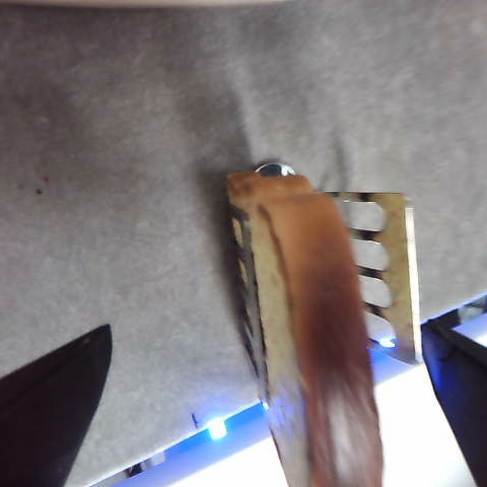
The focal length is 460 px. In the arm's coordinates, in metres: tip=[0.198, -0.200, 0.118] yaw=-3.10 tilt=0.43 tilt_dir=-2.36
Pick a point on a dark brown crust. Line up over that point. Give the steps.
Dark brown crust: pixel (316, 304)
Spot straight below the gripper: (268, 337)
Offset right in the picture ≈ 0.002 m
Offset up in the picture ≈ 0.015 m
Picture right, in the arm's axes = (cos(yaw), sin(yaw)) = (cos(-3.10), sin(-3.10)) = (-0.999, -0.042)
Picture up, in the arm's axes = (-sin(yaw), cos(yaw)) = (0.042, -0.999)
Move = offset right × picture right + offset up × picture up = 0.002 × (-0.999, -0.042) + 0.015 × (0.042, -0.999) = (-0.001, -0.015) m
Target = tip + move = (0.198, -0.200) + (-0.001, -0.015) = (0.197, -0.215) m
Length of the move = √((-0.001)² + (-0.015)²) = 0.015 m
Lined up before moving (within 0.02 m)? 0.015 < 0.02, so yes
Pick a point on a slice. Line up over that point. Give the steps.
Slice: pixel (311, 336)
Spot straight below the gripper: (268, 337)
Offset right in the picture ≈ 0.000 m
Offset up in the picture ≈ 0.008 m
Picture right, in the arm's axes = (cos(yaw), sin(yaw)) = (cos(-3.10), sin(-3.10)) = (-0.999, -0.042)
Picture up, in the arm's axes = (-sin(yaw), cos(yaw)) = (0.042, -0.999)
Move = offset right × picture right + offset up × picture up = 0.000 × (-0.999, -0.042) + 0.008 × (0.042, -0.999) = (0.000, -0.008) m
Target = tip + move = (0.198, -0.200) + (0.000, -0.008) = (0.198, -0.208) m
Length of the move = √(0.000² + (-0.008)²) = 0.008 m
Lined up before moving (within 0.02 m)? 0.008 < 0.02, so yes
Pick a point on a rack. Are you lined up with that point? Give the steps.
Rack: pixel (385, 267)
Spot straight below the gripper: (268, 337)
Offset right in the picture ≈ 0.087 m
Offset up in the picture ≈ 0.007 m
Picture right, in the arm's axes = (cos(yaw), sin(yaw)) = (cos(-3.10), sin(-3.10)) = (-0.999, -0.042)
Picture up, in the arm's axes = (-sin(yaw), cos(yaw)) = (0.042, -0.999)
Move = offset right × picture right + offset up × picture up = 0.087 × (-0.999, -0.042) + 0.007 × (0.042, -0.999) = (-0.087, -0.011) m
Target = tip + move = (0.198, -0.200) + (-0.087, -0.011) = (0.111, -0.211) m
Length of the move = √((-0.087)² + (-0.011)²) = 0.088 m
Lined up (within 0.02 m)? 0.088 ≥ 0.02, so no
